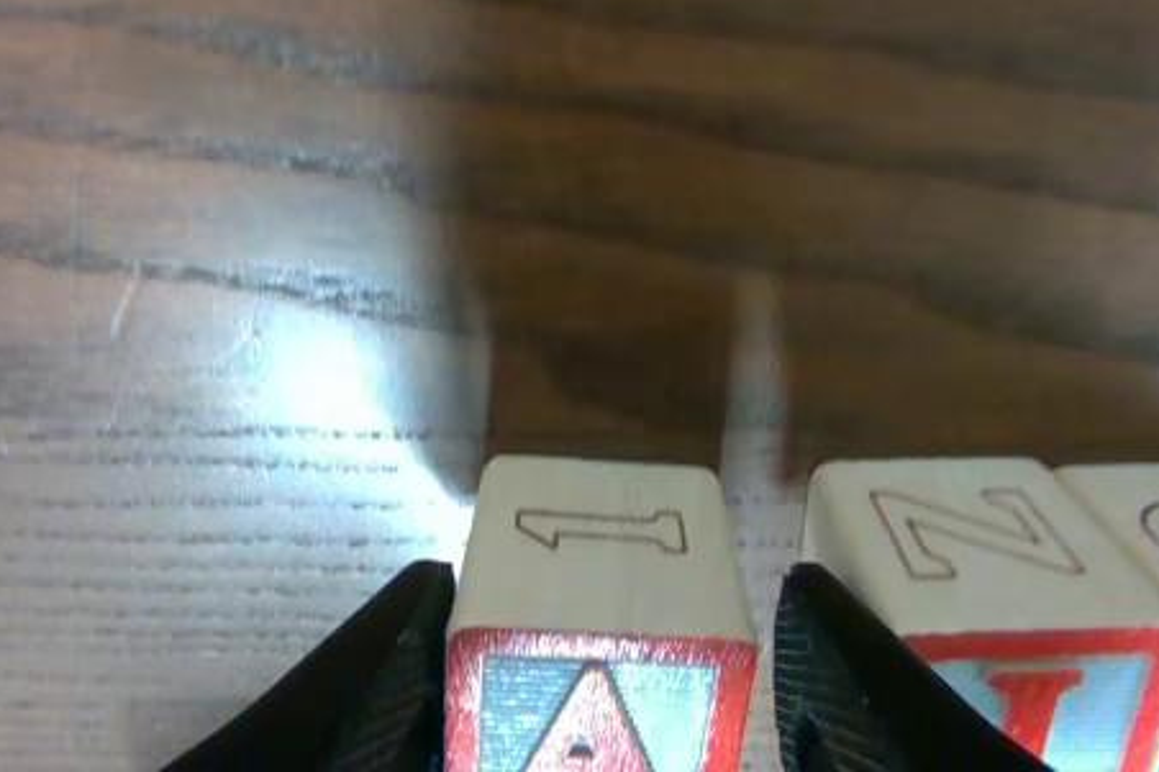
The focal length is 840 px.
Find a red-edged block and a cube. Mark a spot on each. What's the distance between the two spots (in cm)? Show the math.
Red-edged block: pixel (644, 698), depth ≈ 7.9 cm
Cube: pixel (598, 621), depth ≈ 7.8 cm
Offset across the image ≈ 0.9 cm
Depth offset = 7.9 − 7.8 = 0.1 cm
Straight-line distance = √(offset across the image² + depth offset²) = √(0.9² + 0.1²) = 0.9 cm
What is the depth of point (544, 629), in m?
0.08
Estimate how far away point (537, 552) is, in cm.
8.7
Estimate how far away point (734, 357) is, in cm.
10.0
